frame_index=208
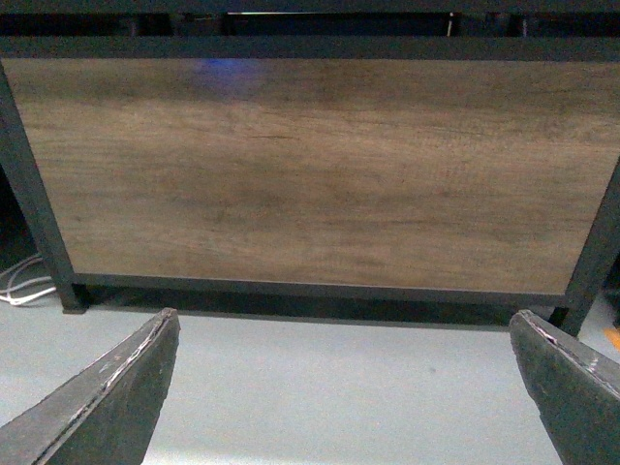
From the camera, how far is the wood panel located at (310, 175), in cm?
62.5
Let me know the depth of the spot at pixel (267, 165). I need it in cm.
62.0
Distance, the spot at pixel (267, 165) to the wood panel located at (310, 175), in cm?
7.0
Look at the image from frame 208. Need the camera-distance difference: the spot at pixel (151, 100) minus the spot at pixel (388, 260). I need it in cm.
-12.6
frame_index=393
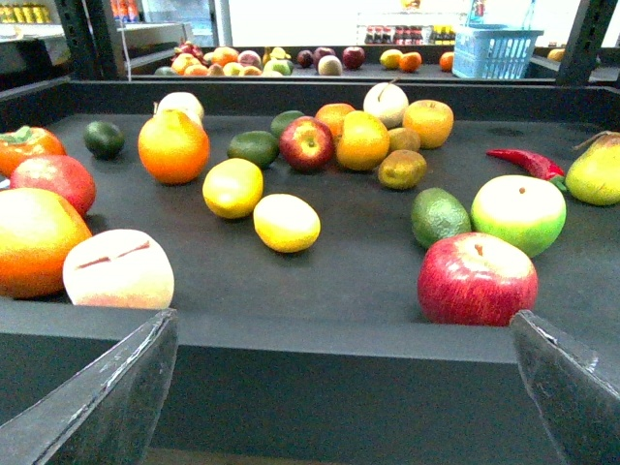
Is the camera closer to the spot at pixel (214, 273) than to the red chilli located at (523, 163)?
yes
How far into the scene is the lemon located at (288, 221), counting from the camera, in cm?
38.7
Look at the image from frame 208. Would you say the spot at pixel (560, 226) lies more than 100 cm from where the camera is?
no
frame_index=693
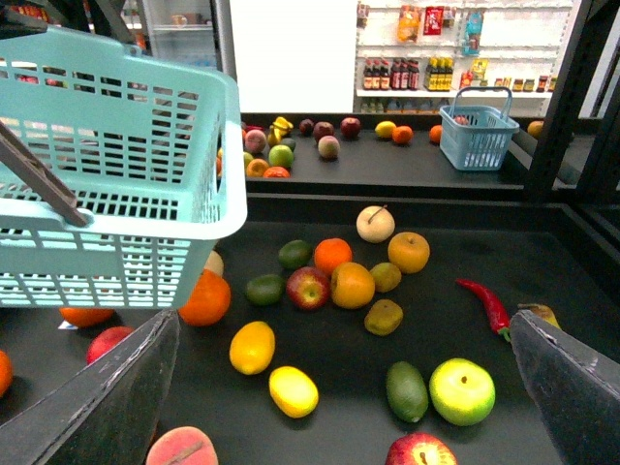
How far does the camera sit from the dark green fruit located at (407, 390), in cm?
52.4
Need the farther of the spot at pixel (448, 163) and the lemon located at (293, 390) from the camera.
spot at pixel (448, 163)
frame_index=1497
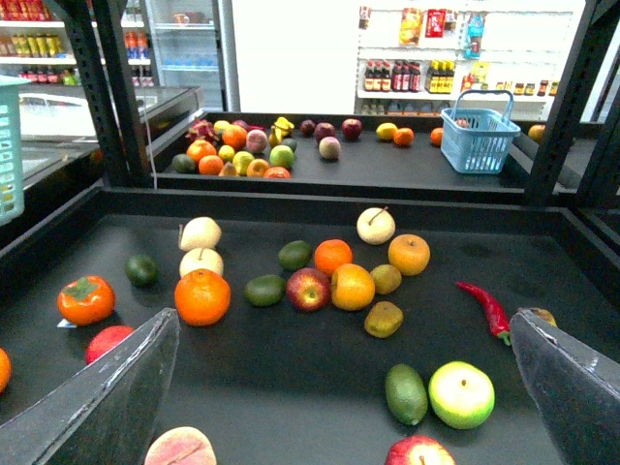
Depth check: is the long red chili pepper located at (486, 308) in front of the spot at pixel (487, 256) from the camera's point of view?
yes
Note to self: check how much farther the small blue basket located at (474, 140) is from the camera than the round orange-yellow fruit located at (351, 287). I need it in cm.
62.0
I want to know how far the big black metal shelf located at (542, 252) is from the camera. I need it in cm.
89.1
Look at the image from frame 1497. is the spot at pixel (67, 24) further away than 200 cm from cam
no
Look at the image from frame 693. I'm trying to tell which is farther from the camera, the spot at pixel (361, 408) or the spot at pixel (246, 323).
spot at pixel (246, 323)
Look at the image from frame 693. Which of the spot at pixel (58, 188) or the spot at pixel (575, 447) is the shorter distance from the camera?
spot at pixel (575, 447)
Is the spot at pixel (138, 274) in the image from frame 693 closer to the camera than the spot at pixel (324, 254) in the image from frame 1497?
yes
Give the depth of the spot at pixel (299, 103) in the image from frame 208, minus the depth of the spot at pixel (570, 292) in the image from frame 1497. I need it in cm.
-21.0
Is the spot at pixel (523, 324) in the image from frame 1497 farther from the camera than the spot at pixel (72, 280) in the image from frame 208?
no
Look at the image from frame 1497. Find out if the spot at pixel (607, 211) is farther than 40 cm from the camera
yes
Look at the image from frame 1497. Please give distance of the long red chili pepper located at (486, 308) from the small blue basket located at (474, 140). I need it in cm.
79.5
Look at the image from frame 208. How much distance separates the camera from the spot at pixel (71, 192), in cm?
67.1
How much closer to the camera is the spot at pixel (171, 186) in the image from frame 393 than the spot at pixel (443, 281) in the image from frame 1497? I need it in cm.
24.1
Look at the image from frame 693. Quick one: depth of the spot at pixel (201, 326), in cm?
68.1
